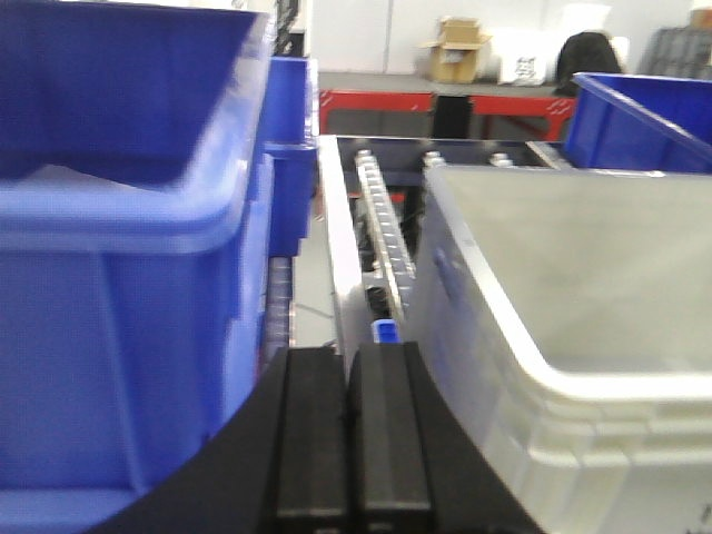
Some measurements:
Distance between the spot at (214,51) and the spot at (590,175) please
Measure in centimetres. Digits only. 37.6
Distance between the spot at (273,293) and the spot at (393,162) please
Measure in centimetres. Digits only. 59.8
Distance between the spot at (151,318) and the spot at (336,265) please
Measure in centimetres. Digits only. 50.6
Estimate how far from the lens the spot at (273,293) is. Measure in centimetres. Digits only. 69.8
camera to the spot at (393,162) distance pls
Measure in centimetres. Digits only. 120.6
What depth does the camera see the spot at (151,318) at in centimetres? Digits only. 21.7
